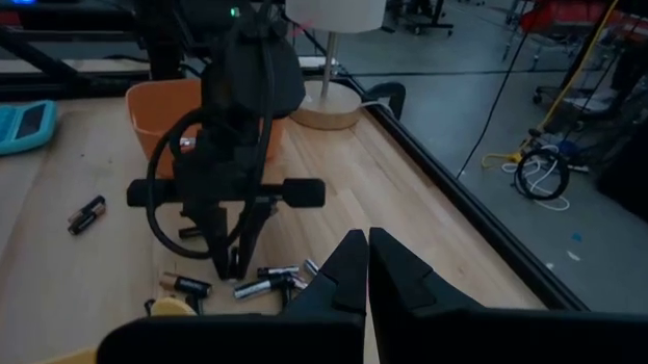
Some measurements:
What distance is there between the spot at (x=603, y=55) and the spot at (x=575, y=27), in meters?
0.4 metres
What distance is there between the spot at (x=584, y=105) and the spot at (x=552, y=278), in meters?
2.9 metres
What distance is there between the spot at (x=580, y=133) and the spot at (x=69, y=257), in meters?
3.2 metres
For this image, determine the depth of the spot at (x=575, y=27). (in meters)
3.3 metres
the depth at the spot at (x=140, y=98), in meters?
0.5 metres
